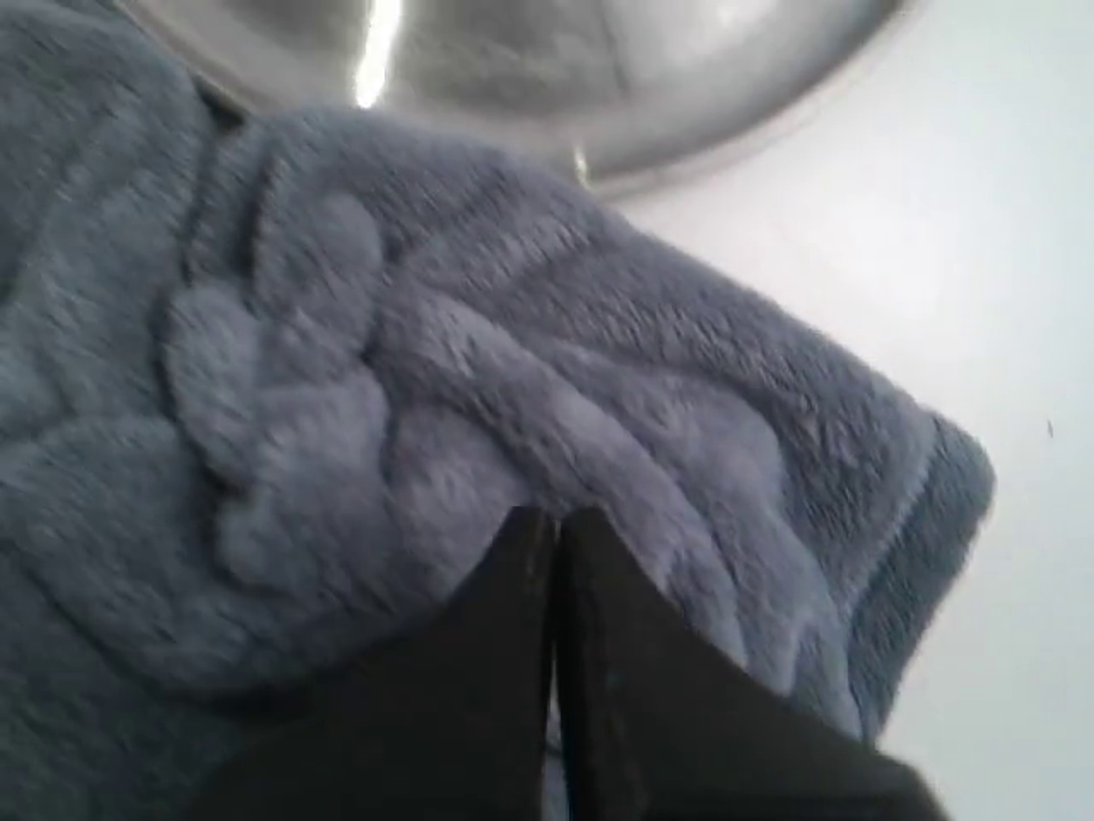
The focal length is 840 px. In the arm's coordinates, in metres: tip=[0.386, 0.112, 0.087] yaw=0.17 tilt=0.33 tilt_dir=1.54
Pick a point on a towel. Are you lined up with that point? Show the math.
Towel: pixel (426, 394)
Where the gripper would land: (519, 492)
Offset right in the picture ~ -0.022 m
Offset up in the picture ~ 0.028 m
Picture right, in the arm's axes = (cos(yaw), sin(yaw)) = (cos(0.17), sin(0.17)) = (0.986, 0.169)
Picture up, in the arm's axes = (-sin(yaw), cos(yaw)) = (-0.169, 0.986)
Move = offset right * picture right + offset up * picture up = -0.022 * (0.986, 0.169) + 0.028 * (-0.169, 0.986) = (-0.026, 0.024) m
Target = tip + move = (0.386, 0.112) + (-0.026, 0.024) = (0.360, 0.136) m
Length of the move = sqrt((-0.026)**2 + 0.024**2) = 0.035 m
Lined up (within 0.02 m)? 0.035 >= 0.02, so no
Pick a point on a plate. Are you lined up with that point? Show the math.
Plate: pixel (513, 70)
Where the gripper would land: (519, 492)
Offset right in the picture ~ -0.004 m
Offset up in the picture ~ 0.108 m
Picture right, in the arm's axes = (cos(yaw), sin(yaw)) = (cos(0.17), sin(0.17)) = (0.986, 0.169)
Picture up, in the arm's axes = (-sin(yaw), cos(yaw)) = (-0.169, 0.986)
Move = offset right * picture right + offset up * picture up = -0.004 * (0.986, 0.169) + 0.108 * (-0.169, 0.986) = (-0.022, 0.106) m
Target = tip + move = (0.386, 0.112) + (-0.022, 0.106) = (0.364, 0.218) m
Length of the move = sqrt((-0.022)**2 + 0.106**2) = 0.108 m
Lined up (within 0.02 m)? 0.108 >= 0.02, so no
